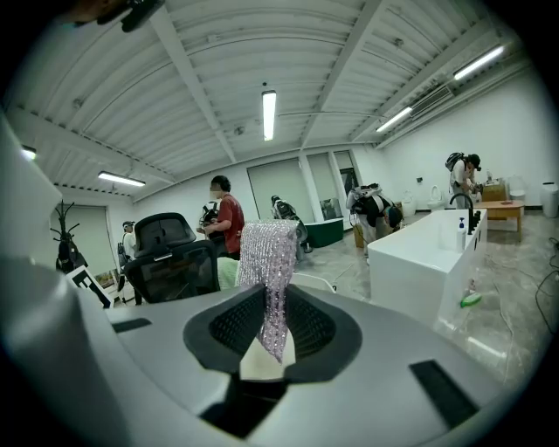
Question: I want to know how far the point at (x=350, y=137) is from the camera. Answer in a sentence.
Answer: I'd estimate 330 centimeters.

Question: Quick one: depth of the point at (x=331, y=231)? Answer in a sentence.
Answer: I'd estimate 304 centimeters.

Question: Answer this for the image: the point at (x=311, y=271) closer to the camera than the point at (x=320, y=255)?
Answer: Yes.

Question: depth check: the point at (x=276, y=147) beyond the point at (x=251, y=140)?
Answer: Yes.

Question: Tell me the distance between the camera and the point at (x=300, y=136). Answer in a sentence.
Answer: It's 309 centimeters away.

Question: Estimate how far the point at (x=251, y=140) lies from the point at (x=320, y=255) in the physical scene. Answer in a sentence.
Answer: I'd say 297 centimeters.

